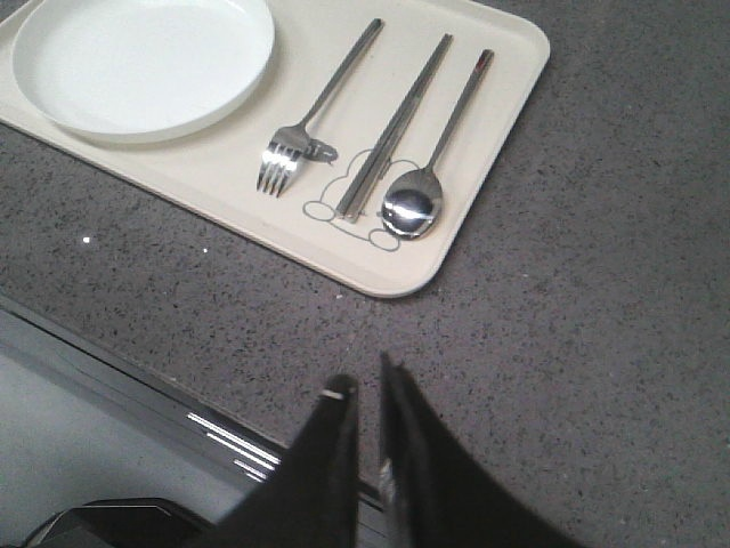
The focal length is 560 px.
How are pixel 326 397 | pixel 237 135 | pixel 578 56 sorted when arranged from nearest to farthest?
1. pixel 326 397
2. pixel 237 135
3. pixel 578 56

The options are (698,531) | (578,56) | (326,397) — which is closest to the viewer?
(326,397)

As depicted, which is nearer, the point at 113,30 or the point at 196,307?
the point at 196,307

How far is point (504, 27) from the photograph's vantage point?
44.1 centimetres

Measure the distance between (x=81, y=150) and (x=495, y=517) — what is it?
1.265 ft

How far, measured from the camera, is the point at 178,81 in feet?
1.349

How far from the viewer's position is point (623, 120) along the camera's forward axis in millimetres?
403

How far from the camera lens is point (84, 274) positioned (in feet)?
1.099

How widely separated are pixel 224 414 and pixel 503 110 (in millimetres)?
278

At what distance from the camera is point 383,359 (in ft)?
1.020

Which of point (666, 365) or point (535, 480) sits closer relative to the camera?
point (535, 480)

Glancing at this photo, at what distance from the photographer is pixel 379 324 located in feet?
1.056

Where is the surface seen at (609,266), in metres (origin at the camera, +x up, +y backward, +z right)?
(-0.004, -0.343, 0.151)

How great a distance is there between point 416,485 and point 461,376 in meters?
0.234

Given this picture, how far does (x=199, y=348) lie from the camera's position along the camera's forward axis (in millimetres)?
313

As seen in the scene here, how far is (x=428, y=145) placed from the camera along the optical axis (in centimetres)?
38.8

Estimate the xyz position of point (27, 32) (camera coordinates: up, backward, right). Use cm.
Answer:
(16.9, -42.0, -24.8)

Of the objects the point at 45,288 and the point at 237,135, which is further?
the point at 237,135

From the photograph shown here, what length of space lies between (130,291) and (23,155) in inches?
5.32

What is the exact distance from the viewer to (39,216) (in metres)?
0.355

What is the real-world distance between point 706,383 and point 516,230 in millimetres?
133

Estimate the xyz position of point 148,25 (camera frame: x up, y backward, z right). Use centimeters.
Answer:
(18.2, -44.0, -16.5)
